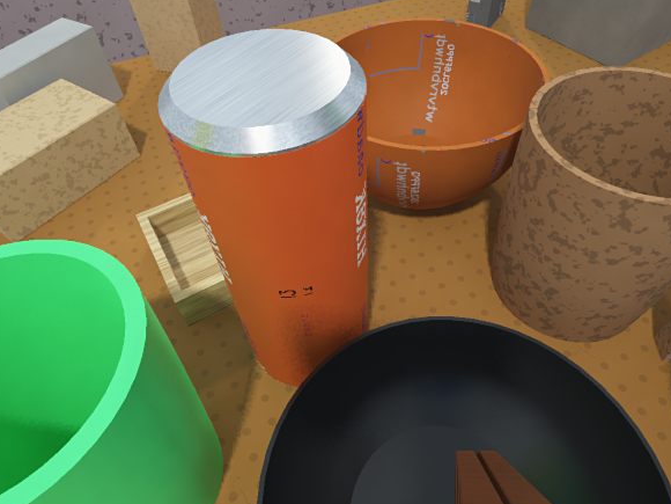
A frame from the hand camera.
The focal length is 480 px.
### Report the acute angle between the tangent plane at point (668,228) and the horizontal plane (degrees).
90 degrees

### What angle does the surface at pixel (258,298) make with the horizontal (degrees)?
90 degrees

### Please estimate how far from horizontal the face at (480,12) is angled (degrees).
90 degrees

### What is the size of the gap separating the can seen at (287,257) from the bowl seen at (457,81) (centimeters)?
4 centimeters

